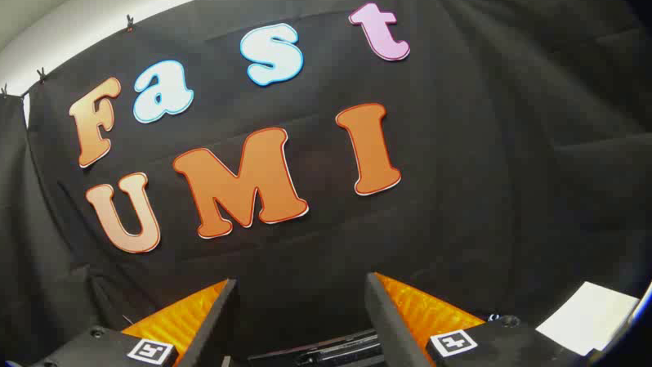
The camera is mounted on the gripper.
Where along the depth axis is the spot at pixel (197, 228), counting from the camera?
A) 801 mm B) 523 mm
A
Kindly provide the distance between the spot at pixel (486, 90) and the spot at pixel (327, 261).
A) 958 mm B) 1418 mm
A
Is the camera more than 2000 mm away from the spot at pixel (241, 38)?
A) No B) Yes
A
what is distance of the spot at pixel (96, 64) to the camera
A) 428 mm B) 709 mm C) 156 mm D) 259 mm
B
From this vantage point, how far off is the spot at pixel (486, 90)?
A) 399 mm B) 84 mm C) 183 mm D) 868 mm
D
